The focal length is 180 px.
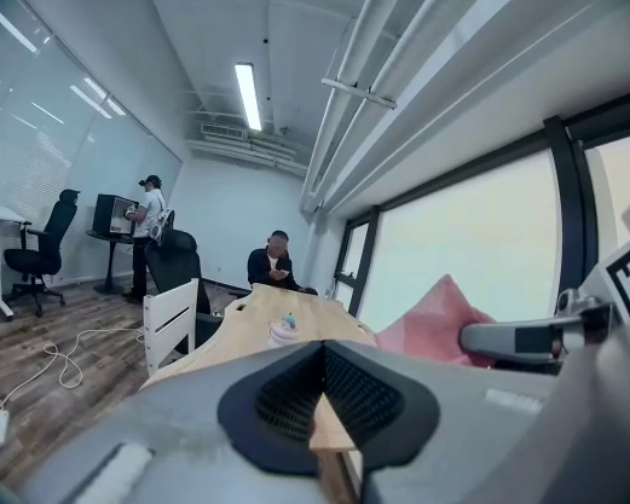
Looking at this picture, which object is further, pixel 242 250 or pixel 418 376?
pixel 242 250

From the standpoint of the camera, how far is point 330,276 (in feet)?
8.936

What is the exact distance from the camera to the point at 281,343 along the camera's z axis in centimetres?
35.9

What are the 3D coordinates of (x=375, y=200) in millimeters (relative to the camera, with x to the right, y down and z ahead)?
(602, -516, 1717)

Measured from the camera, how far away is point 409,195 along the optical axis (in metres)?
1.342

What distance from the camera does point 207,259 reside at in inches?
132.44

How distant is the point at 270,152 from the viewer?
3.124m

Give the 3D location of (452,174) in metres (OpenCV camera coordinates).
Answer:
(0.839, -0.468, 0.898)

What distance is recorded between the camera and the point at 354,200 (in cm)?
185.5

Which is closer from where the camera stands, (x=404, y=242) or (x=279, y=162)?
(x=404, y=242)

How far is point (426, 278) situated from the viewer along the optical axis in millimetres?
1094

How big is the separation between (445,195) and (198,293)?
185.8 cm

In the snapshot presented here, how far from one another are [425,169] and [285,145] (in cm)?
297.8

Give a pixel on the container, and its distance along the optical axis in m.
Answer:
[285, 328], 0.372 m

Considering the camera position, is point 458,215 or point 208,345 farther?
point 458,215

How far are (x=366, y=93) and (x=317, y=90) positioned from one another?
5.969ft

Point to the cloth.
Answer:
[439,318]

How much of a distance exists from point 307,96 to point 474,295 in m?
2.943

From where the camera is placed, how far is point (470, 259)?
2.606 feet
